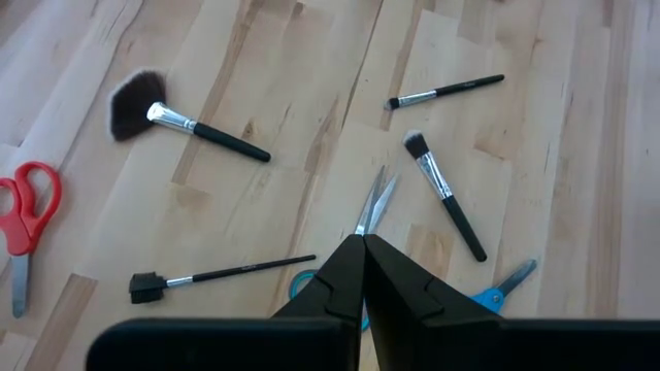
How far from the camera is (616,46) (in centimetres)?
38.4

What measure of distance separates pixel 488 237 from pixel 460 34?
0.221m

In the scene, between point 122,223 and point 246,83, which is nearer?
point 122,223

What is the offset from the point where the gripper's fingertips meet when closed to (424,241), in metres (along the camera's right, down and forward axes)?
(0.074, 0.029, 0.198)

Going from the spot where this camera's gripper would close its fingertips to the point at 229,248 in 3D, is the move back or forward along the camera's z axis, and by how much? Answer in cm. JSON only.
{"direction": "forward", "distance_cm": 17.8}

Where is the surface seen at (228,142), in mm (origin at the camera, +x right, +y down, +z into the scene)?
(-94, -42, 301)

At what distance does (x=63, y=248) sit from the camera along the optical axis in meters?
0.273

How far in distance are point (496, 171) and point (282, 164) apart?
0.693ft

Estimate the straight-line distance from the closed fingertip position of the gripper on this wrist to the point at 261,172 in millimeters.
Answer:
213

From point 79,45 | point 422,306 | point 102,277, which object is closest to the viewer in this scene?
point 422,306

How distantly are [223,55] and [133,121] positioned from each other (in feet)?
0.344

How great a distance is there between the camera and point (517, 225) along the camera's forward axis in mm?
320

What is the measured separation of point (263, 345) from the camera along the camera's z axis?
0.114ft

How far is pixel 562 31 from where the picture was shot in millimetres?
380

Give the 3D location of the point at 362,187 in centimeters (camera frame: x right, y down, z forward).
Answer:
(2.8, -0.2, 31.3)

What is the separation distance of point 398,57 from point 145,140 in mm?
261

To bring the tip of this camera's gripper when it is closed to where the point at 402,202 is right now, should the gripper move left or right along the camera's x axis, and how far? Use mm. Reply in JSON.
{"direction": "right", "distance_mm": 55}

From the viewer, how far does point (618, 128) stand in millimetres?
358

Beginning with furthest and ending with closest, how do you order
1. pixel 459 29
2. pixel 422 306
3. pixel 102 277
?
pixel 459 29 → pixel 102 277 → pixel 422 306

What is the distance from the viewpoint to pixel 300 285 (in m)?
0.287

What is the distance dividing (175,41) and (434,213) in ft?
0.991

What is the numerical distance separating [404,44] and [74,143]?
13.04 inches

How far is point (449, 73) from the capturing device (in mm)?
351

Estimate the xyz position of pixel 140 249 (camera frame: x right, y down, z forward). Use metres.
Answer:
(-0.162, 0.051, 0.280)

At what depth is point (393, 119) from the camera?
0.332 m

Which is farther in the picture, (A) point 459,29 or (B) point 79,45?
(A) point 459,29

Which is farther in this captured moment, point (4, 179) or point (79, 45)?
point (79, 45)
